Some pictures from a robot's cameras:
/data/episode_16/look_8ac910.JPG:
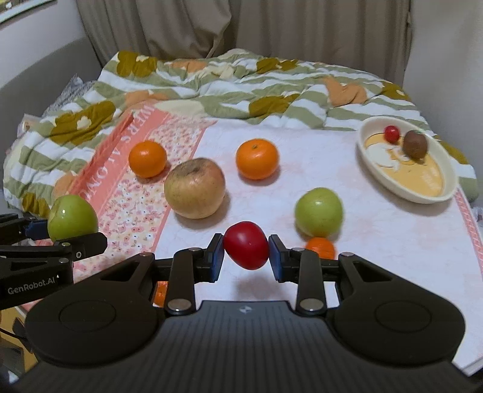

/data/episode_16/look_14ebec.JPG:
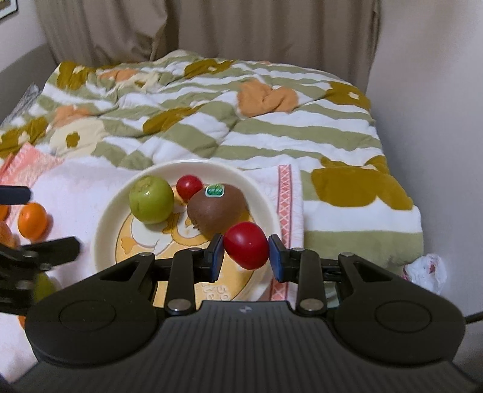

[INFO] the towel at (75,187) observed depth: 290 millimetres.
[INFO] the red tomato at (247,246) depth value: 134 millimetres.
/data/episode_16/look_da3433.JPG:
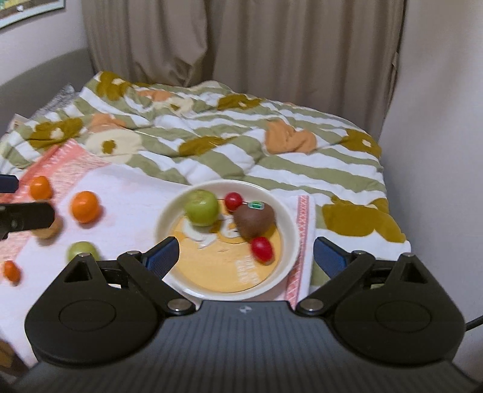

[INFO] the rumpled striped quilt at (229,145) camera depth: 764 millimetres.
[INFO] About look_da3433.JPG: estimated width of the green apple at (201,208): 51 millimetres.
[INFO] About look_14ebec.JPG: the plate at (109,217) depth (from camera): 227 millimetres.
